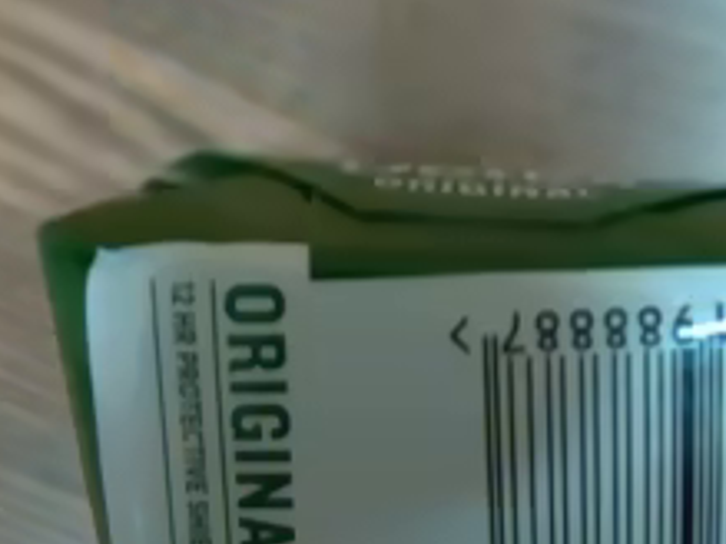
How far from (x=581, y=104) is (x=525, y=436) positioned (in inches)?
4.70

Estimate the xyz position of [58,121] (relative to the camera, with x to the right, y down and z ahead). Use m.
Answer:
(-0.048, -0.024, 0.187)

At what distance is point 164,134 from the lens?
0.185 m

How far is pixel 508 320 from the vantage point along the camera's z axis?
6.0 cm

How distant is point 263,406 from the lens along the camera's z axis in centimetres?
6.2

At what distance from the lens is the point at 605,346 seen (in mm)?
60

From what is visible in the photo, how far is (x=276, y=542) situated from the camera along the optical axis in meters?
0.064

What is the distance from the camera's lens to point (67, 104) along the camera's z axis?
0.186 meters

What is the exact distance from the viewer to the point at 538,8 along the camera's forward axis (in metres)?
0.170

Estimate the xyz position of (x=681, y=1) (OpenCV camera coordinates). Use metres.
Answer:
(0.050, -0.042, 0.166)

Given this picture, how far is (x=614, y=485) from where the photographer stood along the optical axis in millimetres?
61

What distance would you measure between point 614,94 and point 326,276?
0.121 meters

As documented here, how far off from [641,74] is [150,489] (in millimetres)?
127

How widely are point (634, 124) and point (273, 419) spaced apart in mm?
123

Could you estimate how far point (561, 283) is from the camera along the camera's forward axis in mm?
60

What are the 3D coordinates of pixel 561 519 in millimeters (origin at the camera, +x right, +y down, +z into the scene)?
(12, 14, 61)
